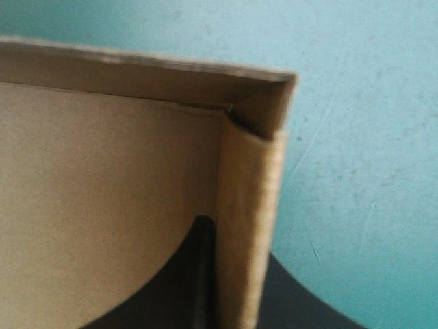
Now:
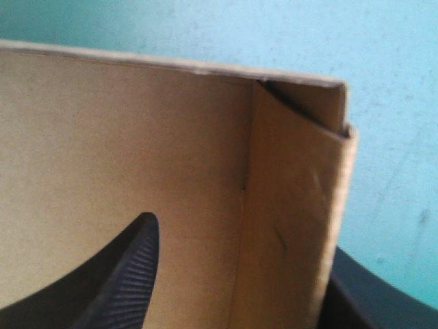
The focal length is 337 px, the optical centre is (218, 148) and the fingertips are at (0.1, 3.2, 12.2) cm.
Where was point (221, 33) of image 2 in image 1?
[240, 38]
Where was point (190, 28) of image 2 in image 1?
[202, 34]
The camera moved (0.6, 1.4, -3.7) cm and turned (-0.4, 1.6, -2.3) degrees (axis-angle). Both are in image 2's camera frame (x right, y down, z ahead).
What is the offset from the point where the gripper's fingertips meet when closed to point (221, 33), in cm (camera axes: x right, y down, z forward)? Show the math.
In image 1: (240, 38)
Lens distortion: small
With the camera's turn undone = (240, 38) rotated by (0.4, -1.6, 2.3) degrees = (235, 36)
Shift in x = 235 - 221 = 14 px
Pixels from centre = 235 - 218 = 17 px
Depth = (focal length * move right - pixels from centre * move ahead) / shift = (337 * 0.6 - 17 * (-3.7)) / 14 = (202.2 - (-62.9)) / 14 = 265.1 / 14 = 18.9 cm
Right of the camera = (x - centre x) * depth / focal length = (221 - 218) * 18.9 / 337 = 0.2 cm
Down from the camera = (y - centre y) * depth / focal length = (33 - 148) * 18.9 / 337 = -6.4 cm
Offset = (right, down, depth) - fingertips = (0.2, -6.4, 18.9) - (0.1, 3.2, 12.2) = (0.1, -9.6, 6.7) cm
Between the fingers? no
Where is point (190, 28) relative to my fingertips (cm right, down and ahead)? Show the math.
In image 1: (202, 34)
Lens distortion: small
With the camera's turn undone = (202, 34) rotated by (0.4, -1.6, 2.3) degrees = (197, 30)
Shift in x = 197 - 190 = 7 px, too small to triangulate
Depth by eye ≈ 18.8 cm
Right of the camera = (x - centre x) * depth / focal length = (190 - 218) * 18.8 / 337 = -1.6 cm
Down from the camera = (y - centre y) * depth / focal length = (28 - 148) * 18.8 / 337 = -6.7 cm
Offset = (right, down, depth) - fingertips = (-1.6, -6.7, 18.8) - (0.1, 3.2, 12.2) = (-1.7, -9.9, 6.6) cm
Between the fingers? no
